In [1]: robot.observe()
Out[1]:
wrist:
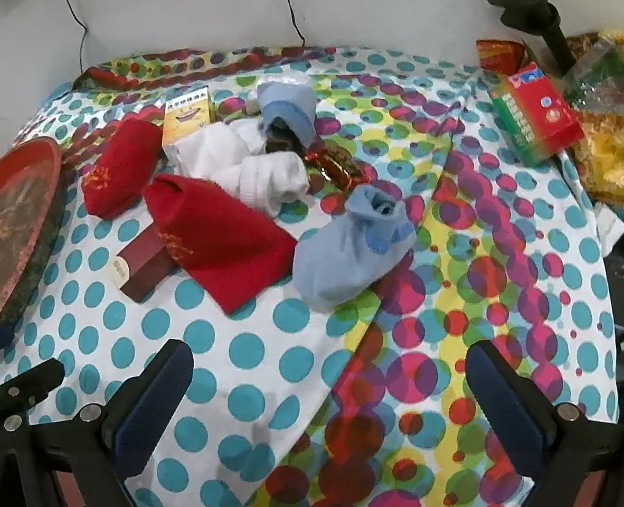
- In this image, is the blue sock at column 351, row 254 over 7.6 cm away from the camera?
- yes
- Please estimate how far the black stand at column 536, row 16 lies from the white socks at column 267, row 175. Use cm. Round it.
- Just about 34 cm.
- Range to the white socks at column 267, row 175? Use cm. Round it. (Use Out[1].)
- 22 cm from the camera.
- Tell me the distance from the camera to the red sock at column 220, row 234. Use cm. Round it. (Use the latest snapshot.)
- It's roughly 20 cm from the lens.
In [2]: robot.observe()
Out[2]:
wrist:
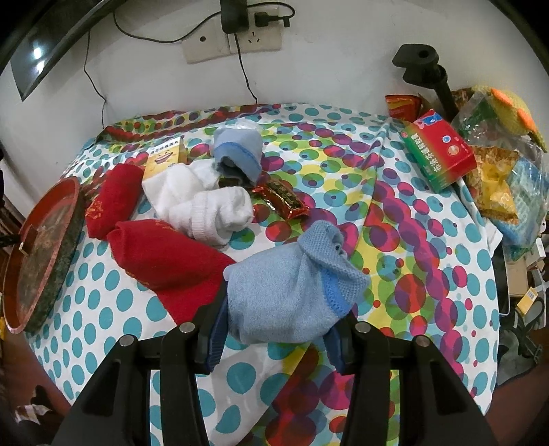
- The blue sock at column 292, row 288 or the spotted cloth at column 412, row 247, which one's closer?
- The nearer one is the blue sock.
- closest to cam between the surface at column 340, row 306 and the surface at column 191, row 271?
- The surface at column 340, row 306 is closer.
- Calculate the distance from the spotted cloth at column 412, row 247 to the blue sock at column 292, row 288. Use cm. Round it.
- Just about 15 cm.
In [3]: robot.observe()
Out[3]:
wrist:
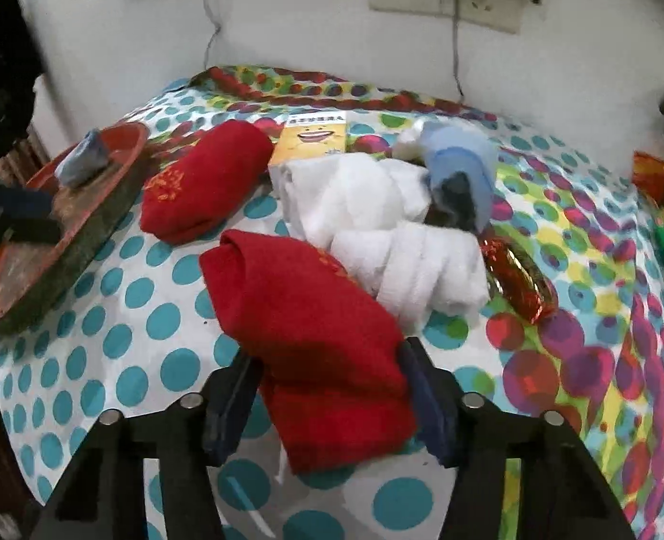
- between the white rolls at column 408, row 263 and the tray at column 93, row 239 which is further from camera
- The farther one is the tray.
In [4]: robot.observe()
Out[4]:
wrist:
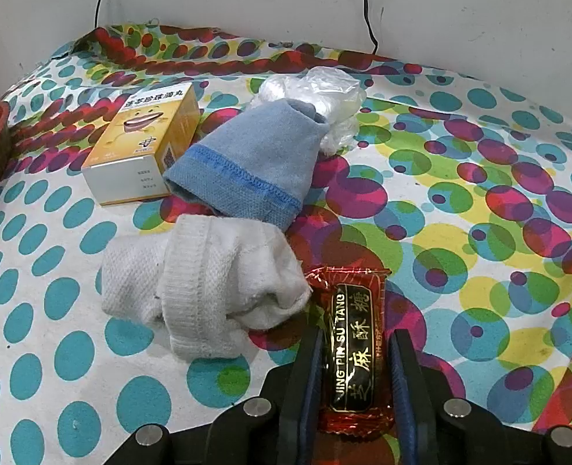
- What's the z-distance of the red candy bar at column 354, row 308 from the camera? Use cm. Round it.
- It's 11 cm away.
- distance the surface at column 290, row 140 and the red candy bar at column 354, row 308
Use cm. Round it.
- Straight line: 8 cm.
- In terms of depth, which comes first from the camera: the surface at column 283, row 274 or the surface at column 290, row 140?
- The surface at column 283, row 274 is closer.
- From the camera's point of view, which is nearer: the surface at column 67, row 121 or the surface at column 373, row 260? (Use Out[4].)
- That would be the surface at column 373, row 260.
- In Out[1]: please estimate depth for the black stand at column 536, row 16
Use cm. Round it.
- That's 22 cm.
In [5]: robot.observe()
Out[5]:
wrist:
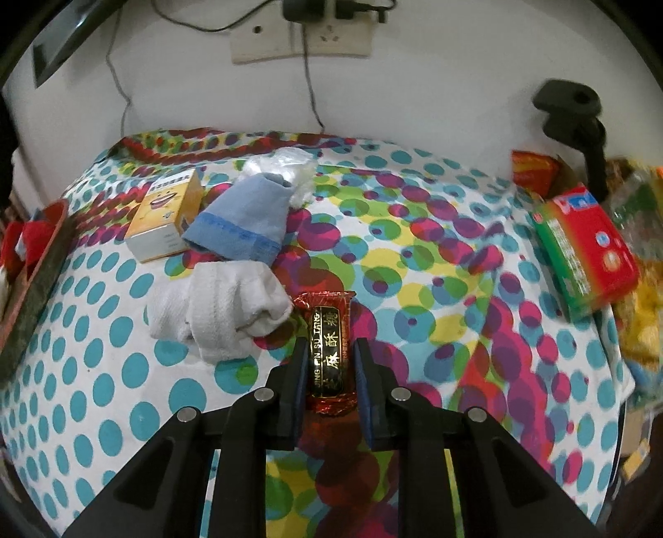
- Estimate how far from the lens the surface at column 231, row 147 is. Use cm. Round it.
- 28 cm, roughly.
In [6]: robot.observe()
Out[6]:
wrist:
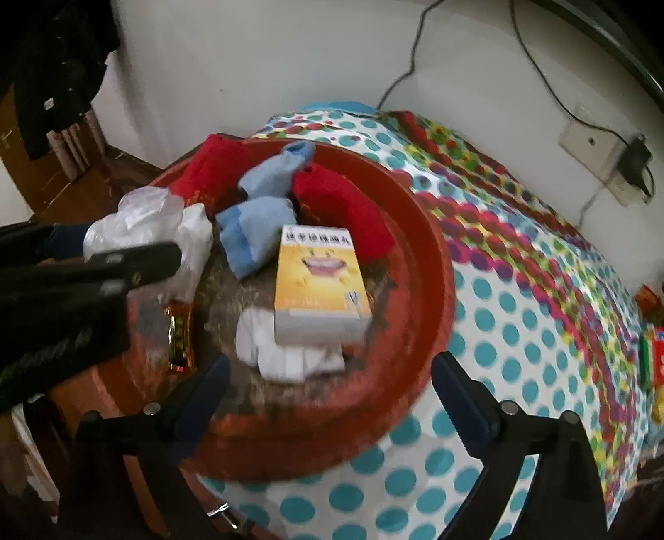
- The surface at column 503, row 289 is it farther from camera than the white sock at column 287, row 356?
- yes
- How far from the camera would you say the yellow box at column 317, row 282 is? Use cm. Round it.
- 14 cm or so.
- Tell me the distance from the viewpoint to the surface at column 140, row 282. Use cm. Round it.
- The depth is 8 cm.
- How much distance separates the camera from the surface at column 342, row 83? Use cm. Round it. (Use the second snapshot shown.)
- The surface at column 342, row 83 sits about 28 cm away.
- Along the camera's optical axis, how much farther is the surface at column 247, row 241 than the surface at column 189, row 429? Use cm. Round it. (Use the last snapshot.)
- 13 cm farther.
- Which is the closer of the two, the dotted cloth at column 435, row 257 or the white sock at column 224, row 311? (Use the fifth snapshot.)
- The white sock is closest.
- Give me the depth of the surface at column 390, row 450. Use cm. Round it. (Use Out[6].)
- 15 cm from the camera.
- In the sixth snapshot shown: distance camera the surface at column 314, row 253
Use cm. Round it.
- I'd estimate 16 cm.
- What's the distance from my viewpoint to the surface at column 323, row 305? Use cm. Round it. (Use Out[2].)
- 8 cm or so.
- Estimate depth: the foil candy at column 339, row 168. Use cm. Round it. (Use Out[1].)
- Close to 25 cm.
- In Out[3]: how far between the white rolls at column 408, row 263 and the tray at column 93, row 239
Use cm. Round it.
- roughly 23 cm
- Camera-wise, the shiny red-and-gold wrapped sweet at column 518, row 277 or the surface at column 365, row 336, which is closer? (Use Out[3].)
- Should be the surface at column 365, row 336.
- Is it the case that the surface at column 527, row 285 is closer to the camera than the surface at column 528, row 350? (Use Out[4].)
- no
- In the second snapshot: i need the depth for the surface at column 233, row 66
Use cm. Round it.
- It's about 28 cm away.
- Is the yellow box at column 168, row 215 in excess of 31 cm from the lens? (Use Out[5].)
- no
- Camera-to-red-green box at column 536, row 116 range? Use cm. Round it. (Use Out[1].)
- Its depth is about 24 cm.
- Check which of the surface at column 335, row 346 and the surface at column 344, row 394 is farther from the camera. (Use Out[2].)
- That's the surface at column 344, row 394.
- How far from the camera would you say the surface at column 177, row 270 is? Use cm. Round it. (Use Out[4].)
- Around 11 cm.
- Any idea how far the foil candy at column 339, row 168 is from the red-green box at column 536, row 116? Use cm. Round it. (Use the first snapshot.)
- About 20 cm.
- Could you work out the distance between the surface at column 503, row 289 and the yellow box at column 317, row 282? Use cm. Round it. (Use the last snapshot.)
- They're about 20 cm apart.
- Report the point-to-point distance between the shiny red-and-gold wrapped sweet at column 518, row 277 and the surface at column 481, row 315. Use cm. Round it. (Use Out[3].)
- Best guess: 3 cm.
